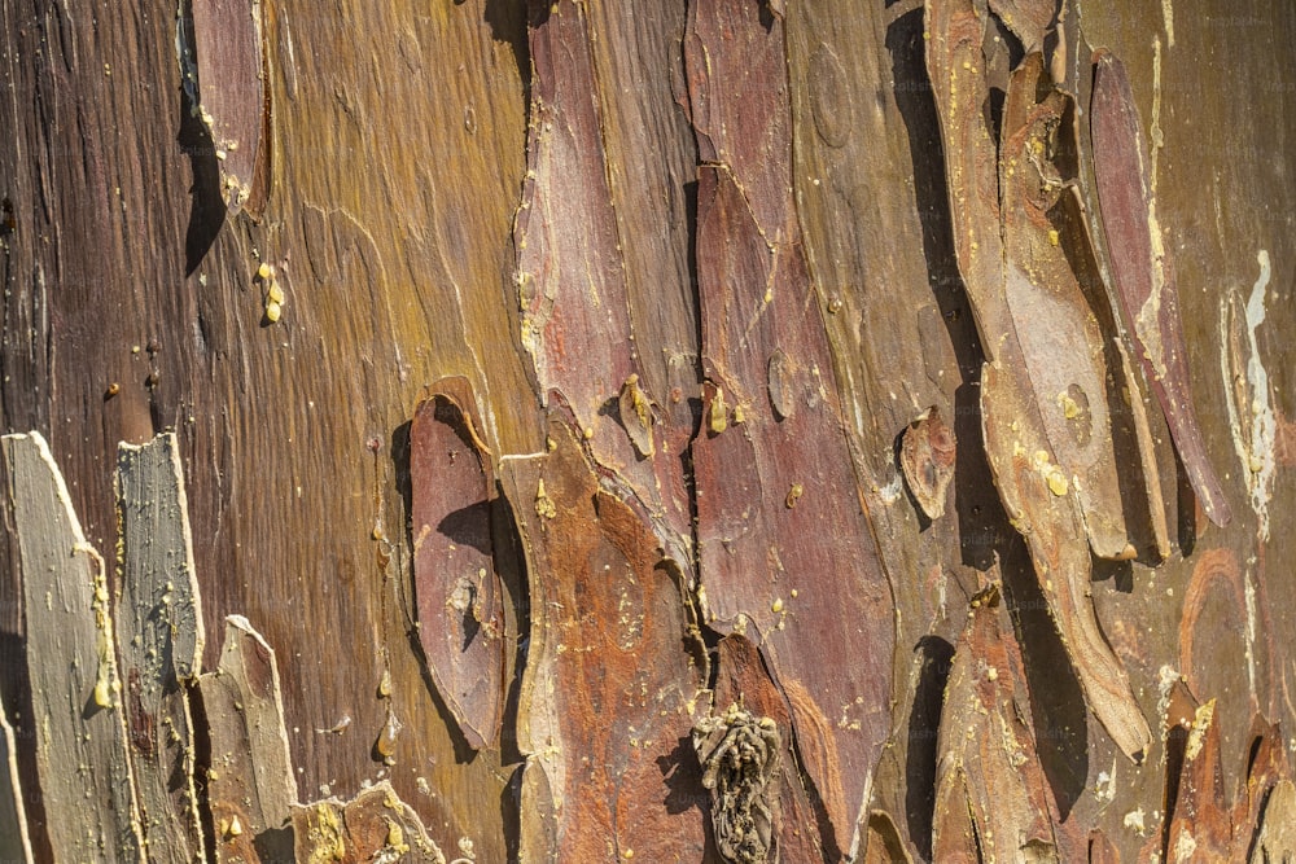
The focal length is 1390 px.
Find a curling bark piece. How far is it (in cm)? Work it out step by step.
Location: (456, 560)
Edge pixels: (441, 381), (474, 749)
Size in the image = sqrt((474 - 441)^2 + (749 - 381)^2) = 369 px
Physical size: about 6.3 cm
Depth = focal length * physical size / size in the image = 1390 * 6.3 / 369 = 23.7 cm
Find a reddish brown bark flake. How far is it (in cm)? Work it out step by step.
Location: (1145, 270)
Edge pixels: (1098, 56), (1215, 522)
Size in the image = sqrt((1215 - 1098)^2 + (522 - 56)^2) = 480 px
Physical size: about 8.4 cm
Depth = focal length * physical size / size in the image = 1390 * 8.4 / 480 = 24.3 cm
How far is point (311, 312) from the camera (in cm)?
23.5
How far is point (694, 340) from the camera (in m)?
0.236
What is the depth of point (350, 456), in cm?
23.6
